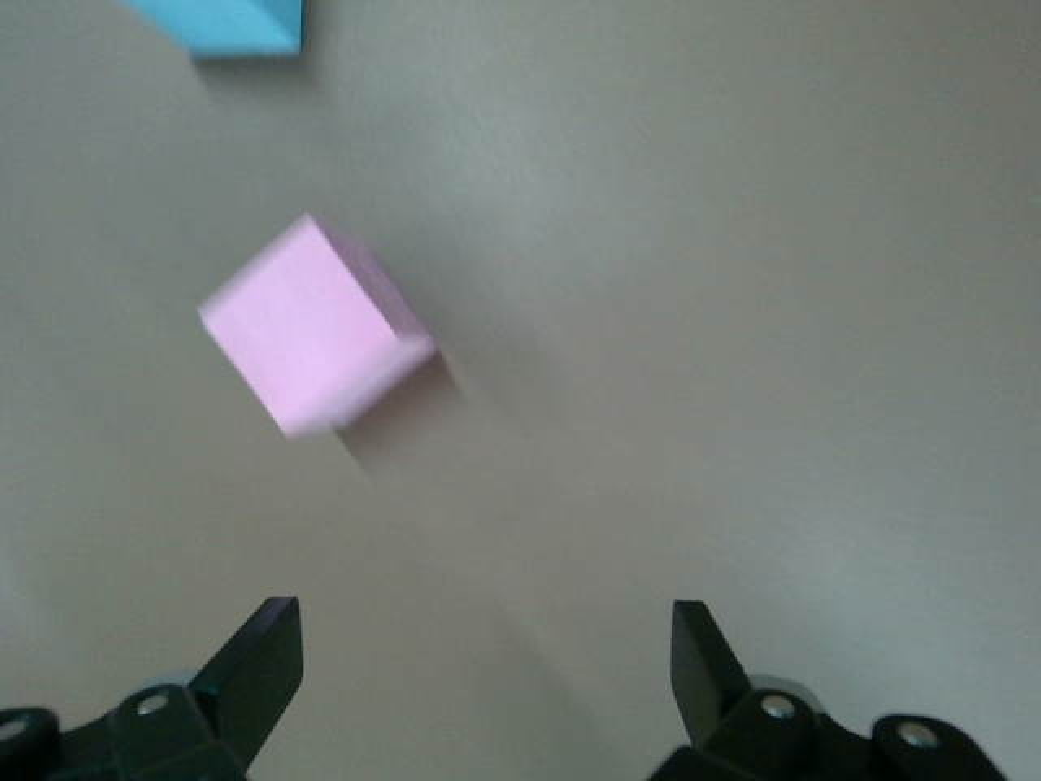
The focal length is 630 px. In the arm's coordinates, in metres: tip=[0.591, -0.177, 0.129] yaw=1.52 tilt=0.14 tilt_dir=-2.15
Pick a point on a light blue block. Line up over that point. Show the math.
Light blue block: at (212, 28)
Where the gripper would land: (540, 523)
Error right in the picture ≈ -0.146 m
Error up in the picture ≈ 0.234 m
Picture right, in the arm's axes = (cos(yaw), sin(yaw)) = (cos(1.52), sin(1.52)) = (0.051, 0.999)
Picture up, in the arm's axes = (-sin(yaw), cos(yaw)) = (-0.999, 0.051)
Move = error right · picture right + error up · picture up = -0.146 · (0.051, 0.999) + 0.234 · (-0.999, 0.051) = (-0.241, -0.134) m
Goal = tip + move = (0.591, -0.177) + (-0.241, -0.134) = (0.350, -0.311) m
Distance to move = √((-0.241)² + (-0.134)²) = 0.276 m
Lined up before the move (within 0.02 m)? 0.276 ≥ 0.02, so no
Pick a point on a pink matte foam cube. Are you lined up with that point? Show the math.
Pink matte foam cube: at (313, 324)
Where the gripper would land: (540, 523)
Error right in the picture ≈ -0.083 m
Error up in the picture ≈ 0.091 m
Picture right, in the arm's axes = (cos(yaw), sin(yaw)) = (cos(1.52), sin(1.52)) = (0.051, 0.999)
Picture up, in the arm's axes = (-sin(yaw), cos(yaw)) = (-0.999, 0.051)
Move = error right · picture right + error up · picture up = -0.083 · (0.051, 0.999) + 0.091 · (-0.999, 0.051) = (-0.095, -0.078) m
Goal = tip + move = (0.591, -0.177) + (-0.095, -0.078) = (0.496, -0.255) m
Distance to move = √((-0.095)² + (-0.078)²) = 0.123 m
Lined up (within 0.02 m)? 0.123 ≥ 0.02, so no
